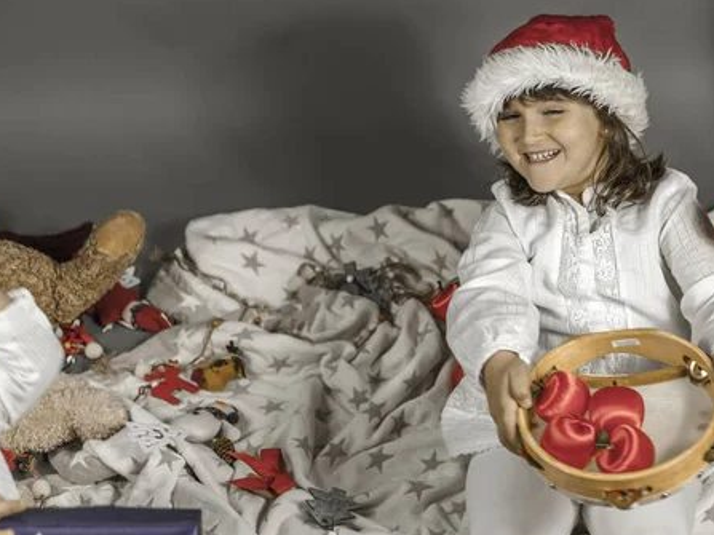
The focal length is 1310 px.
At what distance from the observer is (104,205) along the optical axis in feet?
8.25

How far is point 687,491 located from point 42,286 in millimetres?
1026

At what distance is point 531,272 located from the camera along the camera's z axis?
1675 mm

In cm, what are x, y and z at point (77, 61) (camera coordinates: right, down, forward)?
(-55, -41, 261)

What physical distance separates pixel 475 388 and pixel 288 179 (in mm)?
996

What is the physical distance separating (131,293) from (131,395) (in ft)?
0.90

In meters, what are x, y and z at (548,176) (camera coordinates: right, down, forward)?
(0.24, -0.11, 1.63)

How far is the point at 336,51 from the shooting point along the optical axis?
2624mm

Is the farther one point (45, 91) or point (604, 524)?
point (45, 91)

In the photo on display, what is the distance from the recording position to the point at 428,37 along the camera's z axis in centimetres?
262

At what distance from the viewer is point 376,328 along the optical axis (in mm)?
2145

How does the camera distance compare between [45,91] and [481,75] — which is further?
[45,91]

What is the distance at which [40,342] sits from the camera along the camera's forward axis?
119cm

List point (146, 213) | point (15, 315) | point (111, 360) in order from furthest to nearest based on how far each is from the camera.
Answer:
1. point (146, 213)
2. point (111, 360)
3. point (15, 315)

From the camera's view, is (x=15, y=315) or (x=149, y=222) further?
(x=149, y=222)

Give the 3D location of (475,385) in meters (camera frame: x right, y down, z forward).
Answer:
(0.15, 0.15, 1.68)

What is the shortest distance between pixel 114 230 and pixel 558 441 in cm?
96

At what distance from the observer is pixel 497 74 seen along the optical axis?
5.31 ft

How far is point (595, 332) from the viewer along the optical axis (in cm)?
149

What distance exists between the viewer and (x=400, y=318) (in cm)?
214

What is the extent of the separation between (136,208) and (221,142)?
0.23 metres

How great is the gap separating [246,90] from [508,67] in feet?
3.64

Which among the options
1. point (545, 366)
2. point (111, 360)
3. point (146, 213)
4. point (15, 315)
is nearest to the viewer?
point (15, 315)
